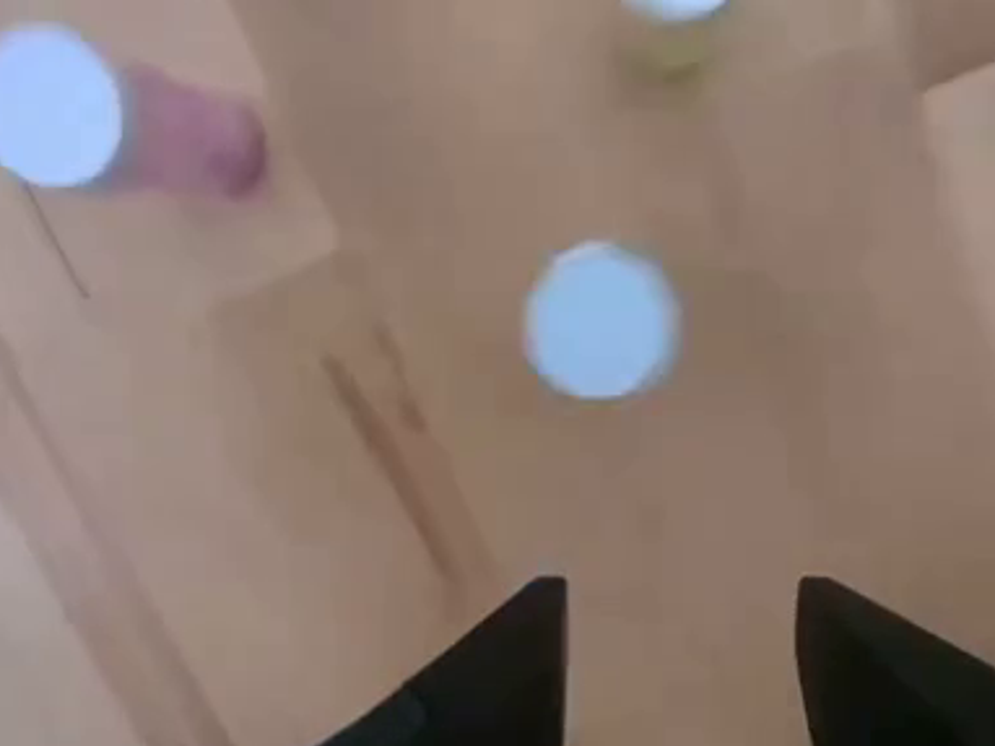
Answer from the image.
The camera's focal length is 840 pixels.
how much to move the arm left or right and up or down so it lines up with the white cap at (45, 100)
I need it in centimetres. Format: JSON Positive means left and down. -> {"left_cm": 10.6, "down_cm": -6.5}
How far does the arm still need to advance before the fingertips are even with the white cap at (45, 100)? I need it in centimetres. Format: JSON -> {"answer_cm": 5.5}
